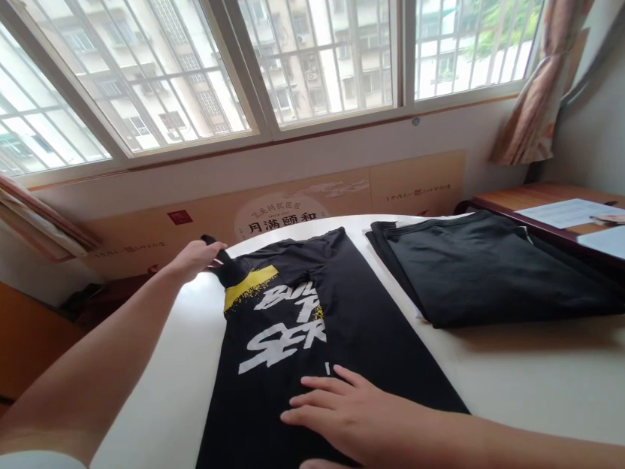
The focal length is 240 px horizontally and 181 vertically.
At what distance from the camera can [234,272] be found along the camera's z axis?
1.666 ft

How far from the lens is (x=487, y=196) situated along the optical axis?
1.353m

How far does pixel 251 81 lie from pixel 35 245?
145.2 cm

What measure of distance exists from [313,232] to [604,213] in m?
1.204

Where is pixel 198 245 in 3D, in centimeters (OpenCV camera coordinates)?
(-21.1, 2.7, 44.2)

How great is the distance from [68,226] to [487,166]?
7.762ft

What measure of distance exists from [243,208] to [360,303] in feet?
3.789

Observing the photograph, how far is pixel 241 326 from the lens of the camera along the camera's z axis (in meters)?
0.403

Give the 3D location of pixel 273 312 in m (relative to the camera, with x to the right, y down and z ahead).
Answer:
(-0.070, 0.186, 0.423)

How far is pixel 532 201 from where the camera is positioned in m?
1.204

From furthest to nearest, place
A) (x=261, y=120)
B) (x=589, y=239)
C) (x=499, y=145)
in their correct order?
1. (x=499, y=145)
2. (x=261, y=120)
3. (x=589, y=239)

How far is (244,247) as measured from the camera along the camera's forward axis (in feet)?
2.285

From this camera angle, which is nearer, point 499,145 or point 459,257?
point 459,257

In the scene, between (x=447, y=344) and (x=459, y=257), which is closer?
(x=447, y=344)

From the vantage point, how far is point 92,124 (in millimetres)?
1074

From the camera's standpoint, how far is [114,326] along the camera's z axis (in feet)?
0.908

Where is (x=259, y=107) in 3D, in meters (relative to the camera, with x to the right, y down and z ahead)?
(-0.244, -0.780, 1.134)

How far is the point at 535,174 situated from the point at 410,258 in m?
1.791

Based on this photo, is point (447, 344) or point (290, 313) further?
point (290, 313)

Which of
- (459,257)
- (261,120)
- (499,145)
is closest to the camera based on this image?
(459,257)

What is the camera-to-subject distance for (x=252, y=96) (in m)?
1.116

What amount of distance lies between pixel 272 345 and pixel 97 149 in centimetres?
194.7

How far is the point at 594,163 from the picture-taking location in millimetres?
1316
